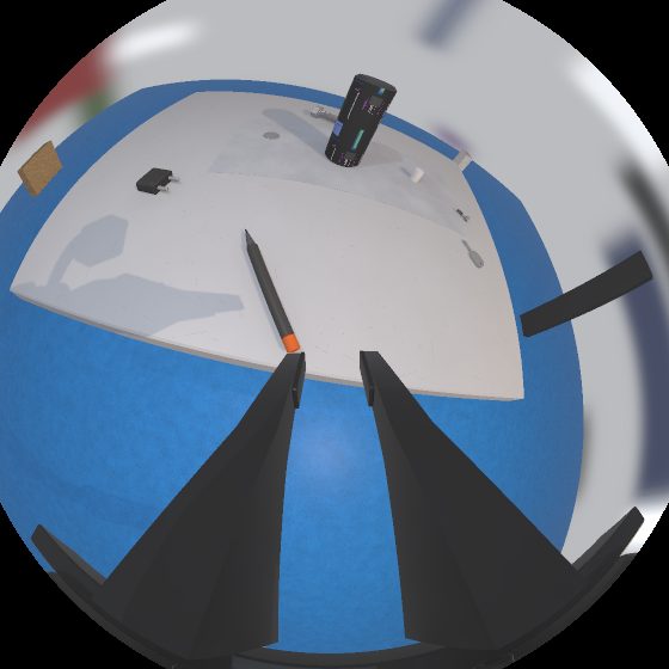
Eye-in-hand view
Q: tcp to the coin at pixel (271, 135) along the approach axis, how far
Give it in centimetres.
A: 25.0 cm forward.
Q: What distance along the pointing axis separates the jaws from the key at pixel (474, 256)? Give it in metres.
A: About 0.213 m.
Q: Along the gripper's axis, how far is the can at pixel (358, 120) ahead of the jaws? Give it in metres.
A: Approximately 0.179 m.
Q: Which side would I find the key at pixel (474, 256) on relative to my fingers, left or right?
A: The answer is right.
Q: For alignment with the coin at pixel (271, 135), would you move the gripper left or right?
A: The answer is left.
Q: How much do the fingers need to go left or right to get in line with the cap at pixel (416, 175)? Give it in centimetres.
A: About 13.7 cm right.
